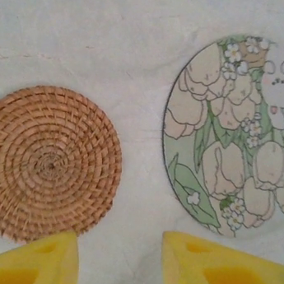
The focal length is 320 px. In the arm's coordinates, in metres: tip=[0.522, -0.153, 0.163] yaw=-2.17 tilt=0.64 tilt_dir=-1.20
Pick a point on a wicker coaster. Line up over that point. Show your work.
Wicker coaster: at (41, 163)
Going straight down, the gripper lands at: (40, 190)
Error right in the image ~ 0.000 m
Error up in the image ~ 0.018 m
Image right, in the arm's axes = (cos(yaw), sin(yaw)) = (cos(-2.17), sin(-2.17)) = (-0.564, -0.826)
Image up, in the arm's axes = (-sin(yaw), cos(yaw)) = (0.826, -0.564)
Move = error right * image right + error up * image up = 0.000 * (-0.564, -0.826) + 0.018 * (0.826, -0.564) = (0.015, -0.010) m
Target = tip + move = (0.522, -0.153) + (0.015, -0.010) = (0.537, -0.163) m
Length of the move = sqrt(0.015**2 + (-0.010)**2) = 0.018 m
Lined up already (within 0.02 m)? 0.018 < 0.02, so yes
